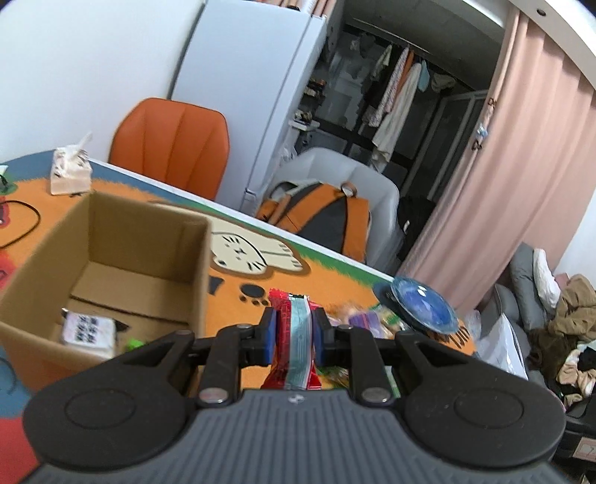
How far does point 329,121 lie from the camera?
297.6cm

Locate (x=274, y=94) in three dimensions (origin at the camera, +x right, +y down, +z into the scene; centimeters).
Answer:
(-8.4, -60.8, 97.4)

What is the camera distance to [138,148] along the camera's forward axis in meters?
0.87

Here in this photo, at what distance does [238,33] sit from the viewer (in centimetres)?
85.4

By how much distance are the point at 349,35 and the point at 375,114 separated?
1199 mm

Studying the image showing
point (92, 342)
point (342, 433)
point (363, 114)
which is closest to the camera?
point (342, 433)

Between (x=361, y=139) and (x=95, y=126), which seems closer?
(x=95, y=126)

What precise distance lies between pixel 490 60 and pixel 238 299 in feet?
9.47

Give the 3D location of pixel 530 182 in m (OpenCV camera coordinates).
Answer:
(1.574, -0.440, 1.322)

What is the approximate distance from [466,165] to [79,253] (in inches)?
67.54

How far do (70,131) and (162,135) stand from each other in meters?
0.39

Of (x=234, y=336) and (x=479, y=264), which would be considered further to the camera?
(x=479, y=264)

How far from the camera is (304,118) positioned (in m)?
2.71

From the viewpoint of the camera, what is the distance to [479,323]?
1592mm

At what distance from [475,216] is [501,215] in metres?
0.22

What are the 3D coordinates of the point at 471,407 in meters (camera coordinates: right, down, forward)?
(0.041, 0.038, 0.048)

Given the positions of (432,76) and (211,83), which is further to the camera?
(432,76)

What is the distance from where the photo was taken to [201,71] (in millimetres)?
932

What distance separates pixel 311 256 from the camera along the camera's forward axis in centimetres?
53.2

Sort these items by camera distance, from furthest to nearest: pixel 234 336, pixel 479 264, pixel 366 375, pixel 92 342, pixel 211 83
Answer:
pixel 479 264 → pixel 211 83 → pixel 92 342 → pixel 234 336 → pixel 366 375

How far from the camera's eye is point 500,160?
1294 mm

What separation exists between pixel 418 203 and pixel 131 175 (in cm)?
168.3

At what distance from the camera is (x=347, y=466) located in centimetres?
3.9
